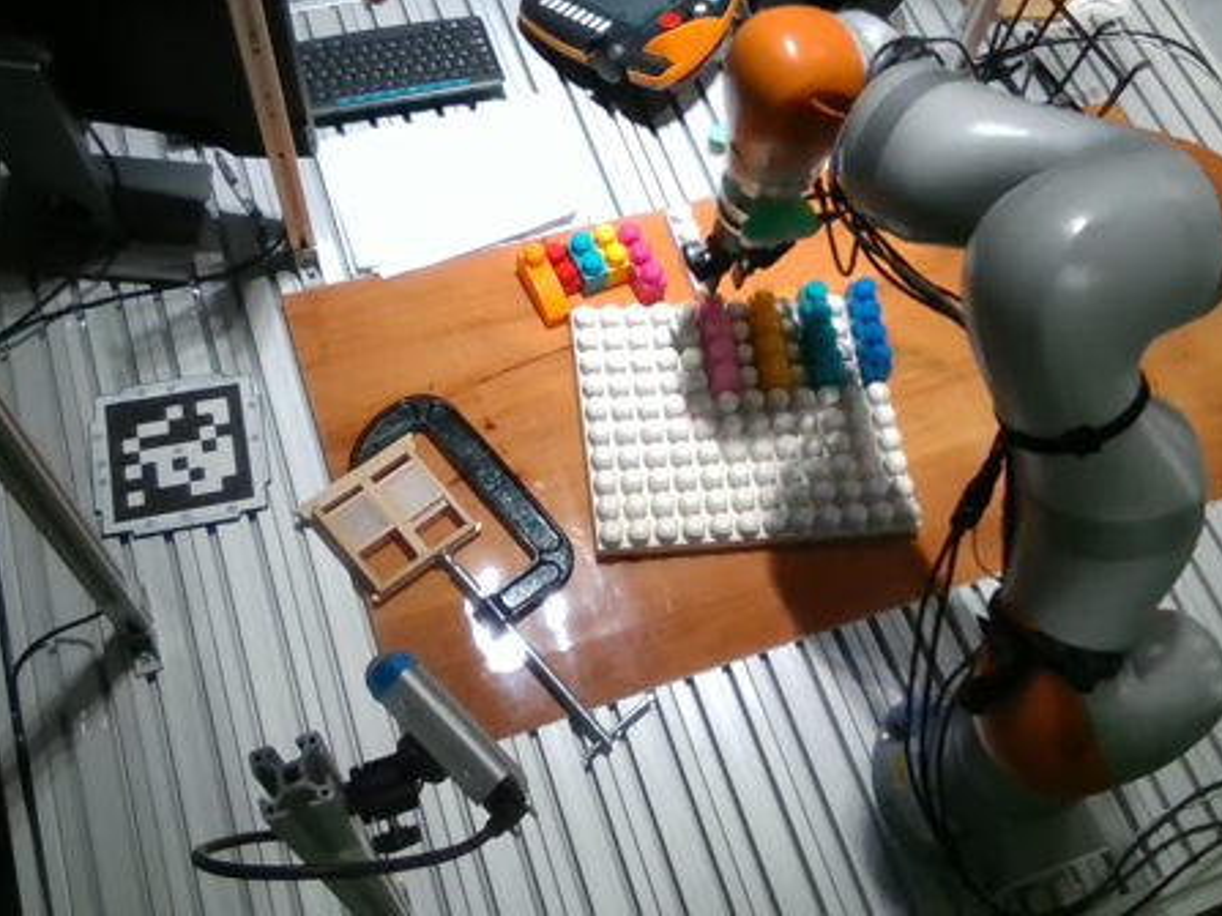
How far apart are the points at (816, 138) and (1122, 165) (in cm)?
34.9
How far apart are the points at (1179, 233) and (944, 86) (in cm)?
23.7
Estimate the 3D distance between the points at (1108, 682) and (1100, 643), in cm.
3.3
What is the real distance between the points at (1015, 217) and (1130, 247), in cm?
7.4
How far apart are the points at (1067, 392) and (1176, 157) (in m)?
0.174
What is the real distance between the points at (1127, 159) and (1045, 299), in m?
0.120
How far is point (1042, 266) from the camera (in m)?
0.786
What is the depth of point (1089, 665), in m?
0.919
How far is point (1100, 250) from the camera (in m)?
0.781
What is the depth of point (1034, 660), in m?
0.936
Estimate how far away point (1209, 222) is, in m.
0.799
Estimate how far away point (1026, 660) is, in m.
0.941
